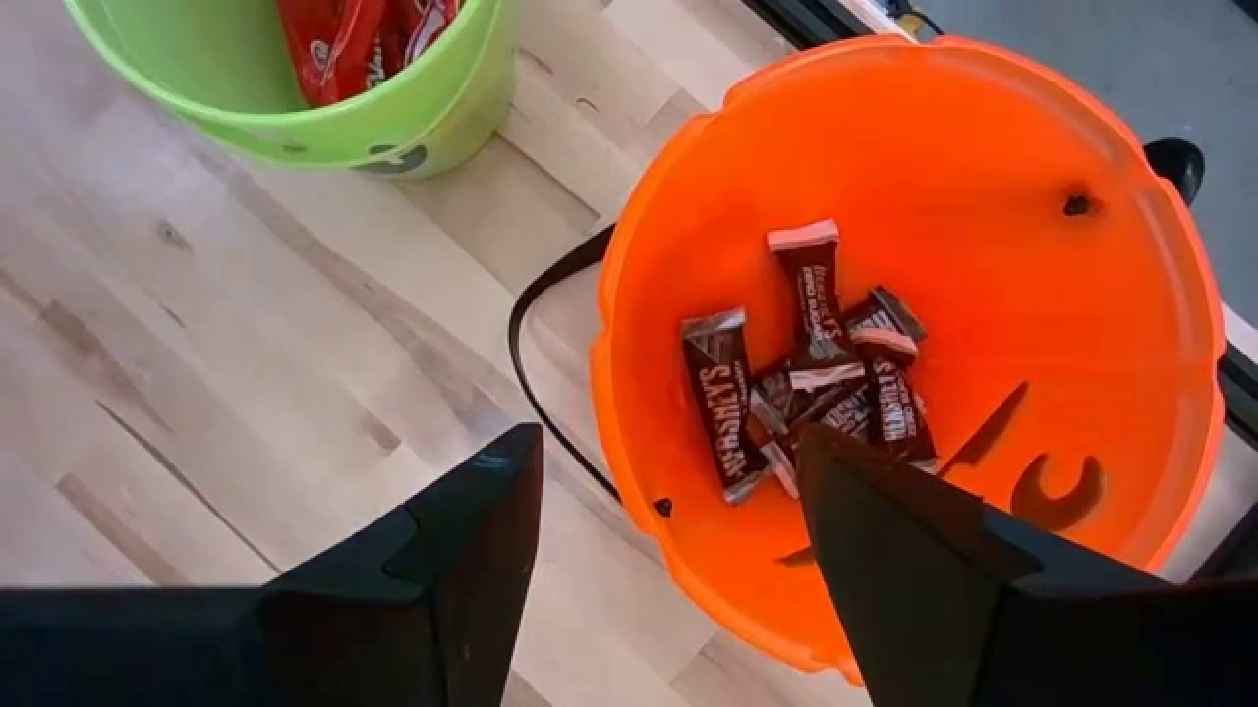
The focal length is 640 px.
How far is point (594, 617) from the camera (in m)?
0.305
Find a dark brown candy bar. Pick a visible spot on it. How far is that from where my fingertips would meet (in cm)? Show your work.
Where the fingertips would meet: at (689, 459), depth ≈ 10.9 cm
Dark brown candy bar: at (714, 344), depth ≈ 29.5 cm
Ahead = object depth - fingertip depth = 29.5 - 10.9 = 18.6 cm
Right of the fingertips ≈ 3.0 cm
Down from the fingertips ≈ -2.1 cm
Distance = √(ahead² + right² + down²) = √(18.6² + 3.0² + (-2.1)²) = 19.0 cm
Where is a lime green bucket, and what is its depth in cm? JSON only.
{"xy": [193, 50], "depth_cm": 24.6}
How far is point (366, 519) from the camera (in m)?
0.308
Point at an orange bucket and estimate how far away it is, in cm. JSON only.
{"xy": [928, 144], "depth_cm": 21.8}
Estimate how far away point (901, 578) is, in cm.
7.5
